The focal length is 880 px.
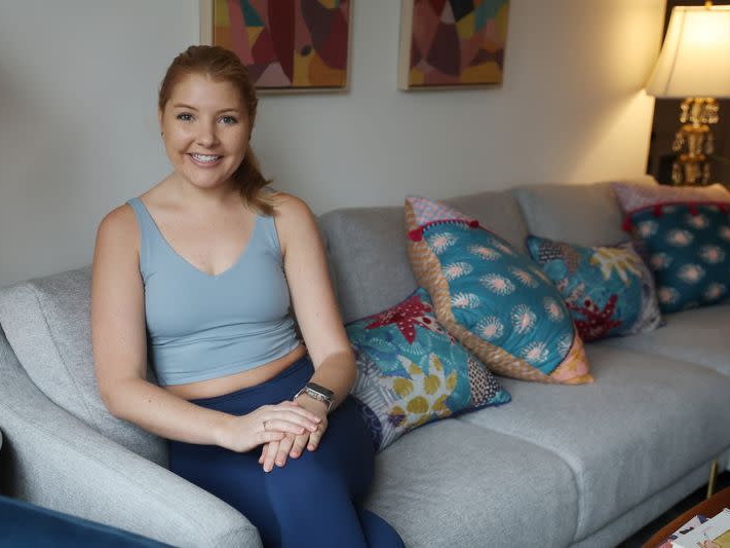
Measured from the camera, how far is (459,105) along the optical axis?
9.41 ft

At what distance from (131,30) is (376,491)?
3.68 feet

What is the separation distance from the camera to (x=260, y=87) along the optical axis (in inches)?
87.3

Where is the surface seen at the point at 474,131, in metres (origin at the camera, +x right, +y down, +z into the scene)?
(0.37, -0.48, 2.96)

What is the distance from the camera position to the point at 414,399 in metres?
1.93

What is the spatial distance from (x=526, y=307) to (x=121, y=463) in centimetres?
117

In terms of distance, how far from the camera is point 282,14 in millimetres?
2224

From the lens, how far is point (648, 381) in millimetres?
2304

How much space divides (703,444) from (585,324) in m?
0.48

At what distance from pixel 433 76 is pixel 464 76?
0.16 meters

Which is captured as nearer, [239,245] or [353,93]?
[239,245]

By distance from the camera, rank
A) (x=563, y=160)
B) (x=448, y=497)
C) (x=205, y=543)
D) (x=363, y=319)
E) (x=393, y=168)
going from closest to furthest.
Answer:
(x=205, y=543) → (x=448, y=497) → (x=363, y=319) → (x=393, y=168) → (x=563, y=160)

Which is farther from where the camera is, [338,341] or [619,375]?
[619,375]

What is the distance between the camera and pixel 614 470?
6.47ft

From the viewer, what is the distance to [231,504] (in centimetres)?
148

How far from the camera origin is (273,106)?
7.53 feet

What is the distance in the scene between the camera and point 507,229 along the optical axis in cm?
274

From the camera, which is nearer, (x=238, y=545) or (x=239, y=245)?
(x=238, y=545)

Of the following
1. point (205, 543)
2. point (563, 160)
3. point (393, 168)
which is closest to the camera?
point (205, 543)

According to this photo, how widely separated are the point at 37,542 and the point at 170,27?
4.18 feet

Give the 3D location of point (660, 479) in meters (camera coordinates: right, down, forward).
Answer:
(0.72, 0.50, 2.14)

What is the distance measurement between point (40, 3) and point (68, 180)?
14.4 inches

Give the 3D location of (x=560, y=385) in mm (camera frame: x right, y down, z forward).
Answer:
(498, 283, 2255)
